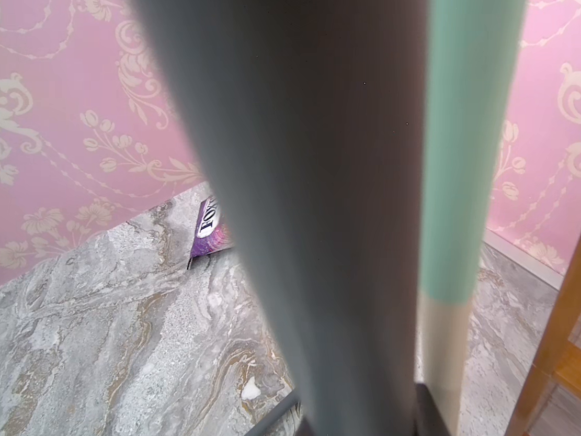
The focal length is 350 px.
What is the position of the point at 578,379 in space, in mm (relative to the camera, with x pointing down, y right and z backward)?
(79, 148, -157)

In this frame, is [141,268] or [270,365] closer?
[270,365]

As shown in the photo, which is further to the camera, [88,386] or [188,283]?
[188,283]

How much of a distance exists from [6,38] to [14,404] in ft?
1.36

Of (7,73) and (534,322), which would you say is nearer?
(534,322)

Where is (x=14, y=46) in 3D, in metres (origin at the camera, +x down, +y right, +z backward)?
(-0.211, -0.349, -0.545)

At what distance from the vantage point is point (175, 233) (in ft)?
1.95

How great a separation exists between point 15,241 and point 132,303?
0.900 ft

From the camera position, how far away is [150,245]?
23.12 inches

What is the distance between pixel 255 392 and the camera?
380mm

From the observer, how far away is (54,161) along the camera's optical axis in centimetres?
63.1

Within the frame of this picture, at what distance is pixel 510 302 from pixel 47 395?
0.51 metres

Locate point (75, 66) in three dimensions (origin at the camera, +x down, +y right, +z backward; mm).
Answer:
(-205, -299, -583)

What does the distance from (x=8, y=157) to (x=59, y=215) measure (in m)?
0.11

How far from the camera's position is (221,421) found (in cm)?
37.1

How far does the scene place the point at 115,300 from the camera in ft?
1.72

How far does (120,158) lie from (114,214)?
0.10m

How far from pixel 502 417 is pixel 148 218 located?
1.854 feet

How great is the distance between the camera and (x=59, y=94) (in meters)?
0.59

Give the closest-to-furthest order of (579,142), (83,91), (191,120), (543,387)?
(191,120)
(543,387)
(579,142)
(83,91)

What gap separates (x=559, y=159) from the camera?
31.0 cm

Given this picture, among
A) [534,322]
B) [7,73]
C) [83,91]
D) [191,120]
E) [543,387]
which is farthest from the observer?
[83,91]

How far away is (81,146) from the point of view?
0.64m
